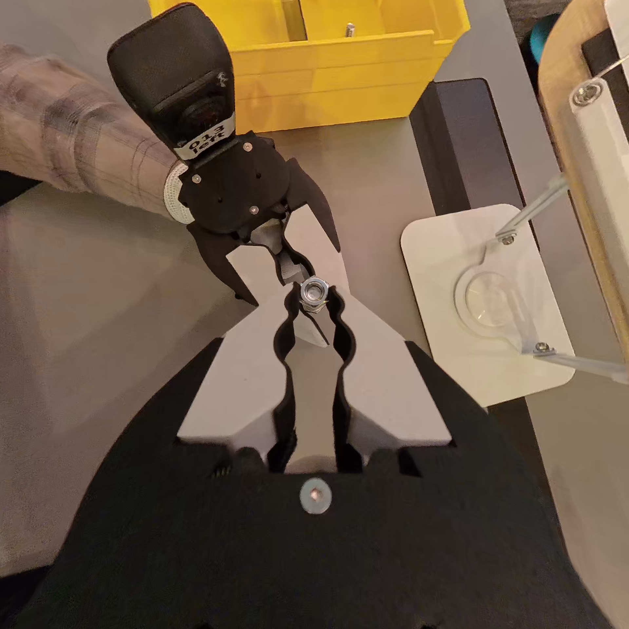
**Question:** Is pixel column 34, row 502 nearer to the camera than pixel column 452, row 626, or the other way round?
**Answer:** pixel column 452, row 626

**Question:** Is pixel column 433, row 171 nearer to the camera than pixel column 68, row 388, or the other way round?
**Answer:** pixel column 68, row 388

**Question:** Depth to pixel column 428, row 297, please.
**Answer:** 30.7 cm

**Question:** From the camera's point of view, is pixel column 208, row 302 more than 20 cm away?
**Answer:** yes

